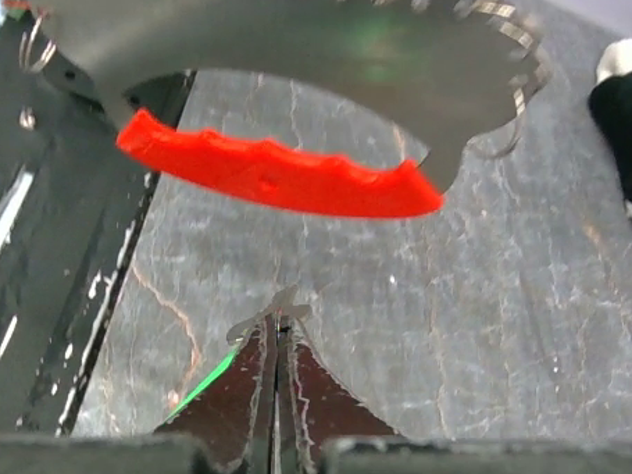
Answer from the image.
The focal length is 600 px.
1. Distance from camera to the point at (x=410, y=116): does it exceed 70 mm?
Yes
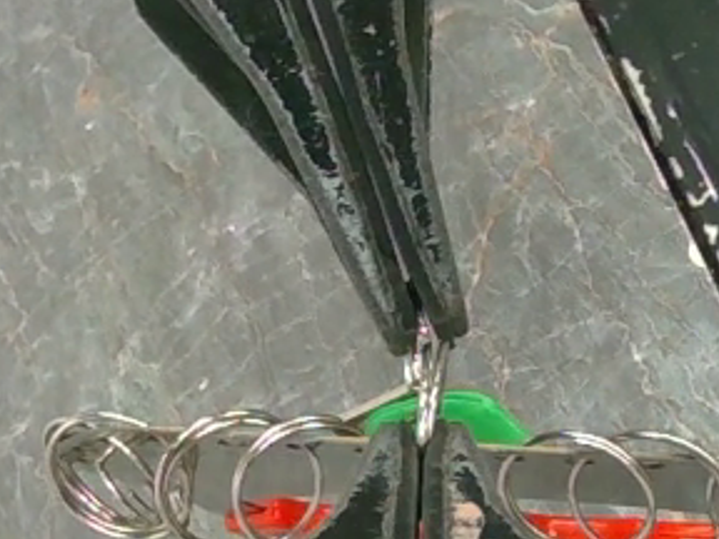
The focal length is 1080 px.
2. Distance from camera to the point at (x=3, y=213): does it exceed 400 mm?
Yes
